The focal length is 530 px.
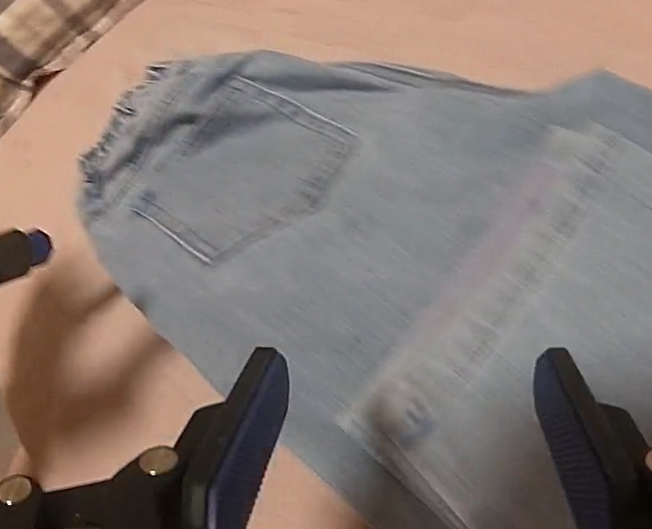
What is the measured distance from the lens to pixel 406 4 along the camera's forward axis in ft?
1.037

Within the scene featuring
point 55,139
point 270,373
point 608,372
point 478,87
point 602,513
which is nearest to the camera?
point 602,513

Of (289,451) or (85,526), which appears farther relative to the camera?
(289,451)

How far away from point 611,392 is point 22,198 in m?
0.453

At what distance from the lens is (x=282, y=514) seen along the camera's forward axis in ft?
0.616

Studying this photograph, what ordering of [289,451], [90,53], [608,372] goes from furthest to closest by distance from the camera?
[90,53]
[289,451]
[608,372]

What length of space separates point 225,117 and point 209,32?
0.182 metres

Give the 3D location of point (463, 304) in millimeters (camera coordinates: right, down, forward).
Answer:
(48, 14, 178)

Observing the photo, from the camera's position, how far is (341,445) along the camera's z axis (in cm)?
17.4

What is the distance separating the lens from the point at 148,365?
0.823 ft

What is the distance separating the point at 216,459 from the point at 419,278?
0.129 meters

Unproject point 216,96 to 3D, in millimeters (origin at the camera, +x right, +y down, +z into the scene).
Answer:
(-61, -89, 270)

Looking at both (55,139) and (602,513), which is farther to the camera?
(55,139)

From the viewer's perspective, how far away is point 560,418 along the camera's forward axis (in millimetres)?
92

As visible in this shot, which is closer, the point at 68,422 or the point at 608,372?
the point at 608,372

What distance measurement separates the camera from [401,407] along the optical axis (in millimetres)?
167

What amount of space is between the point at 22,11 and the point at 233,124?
42.5 cm

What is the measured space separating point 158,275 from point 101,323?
0.067 meters

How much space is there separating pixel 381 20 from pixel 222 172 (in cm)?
15.3

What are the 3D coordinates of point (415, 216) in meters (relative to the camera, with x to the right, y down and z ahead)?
(0.037, -0.020, 0.212)

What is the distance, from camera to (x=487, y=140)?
0.217 m

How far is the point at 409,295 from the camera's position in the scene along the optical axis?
19.4 centimetres

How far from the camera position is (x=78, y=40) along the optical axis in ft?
1.716
